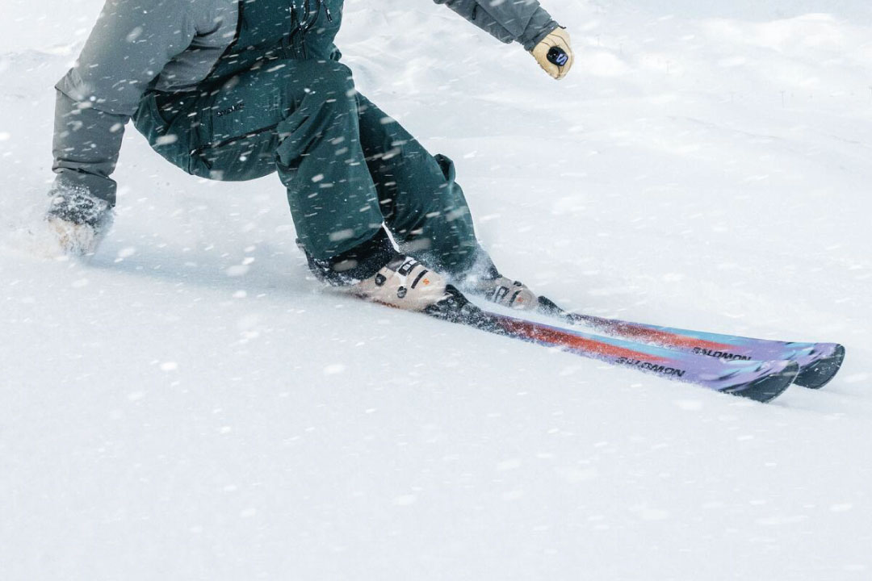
How distant is the ski at pixel [630, 352] from the white ski boot at pixel [403, 286]? A rough figure will do.
0.6 meters
What's the depth of the beige ski glove at pixel [555, 53] in this frame? A rough figure will do.
2.8 meters
I want to know how far the teal ski pants is from the camera. A rough figure will do.
2.5 meters
Along the viewing direction, how far away is the ski at pixel [630, 352]? A rough figure will do.
2.3 meters
Which is farther from the spot the photo was taken from, pixel [118, 423] or pixel [534, 38]?
pixel [534, 38]
Estimate the distance that separates pixel [312, 216] and the beige ski glove at pixel [555, 53]. A rough figure will do.
0.8 meters
What's the camera depth reading for the white ski boot at pixel [403, 286]? A rough figure will do.
2.5 meters
